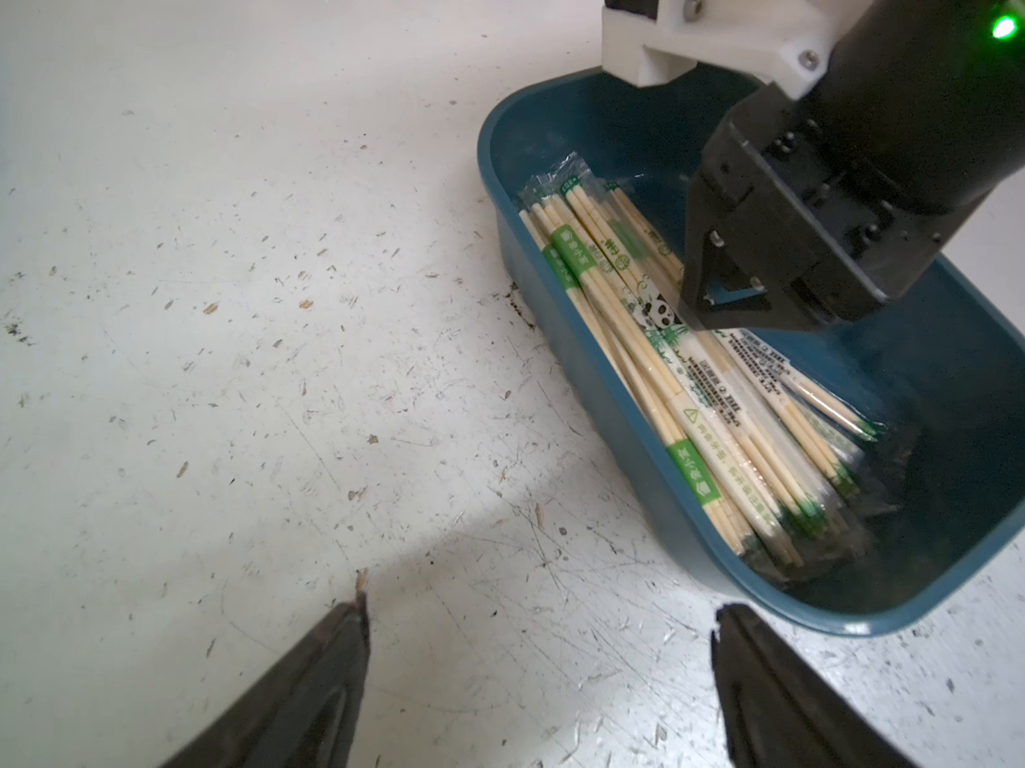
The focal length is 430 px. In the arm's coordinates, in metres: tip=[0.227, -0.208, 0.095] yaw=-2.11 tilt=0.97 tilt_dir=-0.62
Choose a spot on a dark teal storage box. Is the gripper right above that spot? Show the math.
Dark teal storage box: pixel (936, 363)
Where the gripper would land: (520, 625)
Error right in the picture ≈ 0.188 m
Error up in the picture ≈ 0.100 m
Picture right, in the arm's axes = (cos(yaw), sin(yaw)) = (cos(-2.11), sin(-2.11)) = (-0.513, -0.858)
Picture up, in the arm's axes = (-sin(yaw), cos(yaw)) = (0.858, -0.513)
Move = error right × picture right + error up × picture up = 0.188 × (-0.513, -0.858) + 0.100 × (0.858, -0.513) = (-0.011, -0.213) m
New position = tip + move = (0.227, -0.208) + (-0.011, -0.213) = (0.216, -0.421) m
Distance to move = √((-0.011)² + (-0.213)²) = 0.213 m
Lined up (within 0.02 m)? 0.213 ≥ 0.02, so no
